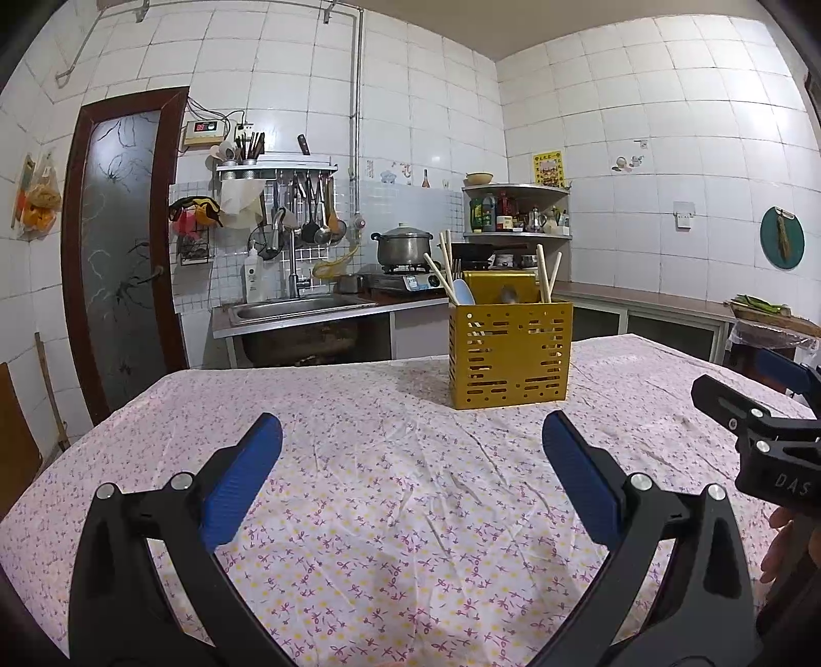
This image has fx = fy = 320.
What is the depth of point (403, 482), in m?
0.25
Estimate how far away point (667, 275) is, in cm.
139.6
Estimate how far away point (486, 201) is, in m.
1.96
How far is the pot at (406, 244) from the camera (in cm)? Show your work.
Actual span ≈ 22.9 cm
Edge pixels: (378, 245), (429, 242)
Span in the image = √((429 - 378)² + (245 - 242)²) = 51 px
Depth = focal length · actual span / span in the image = 320 · 22.9 / 51 = 143.7 cm
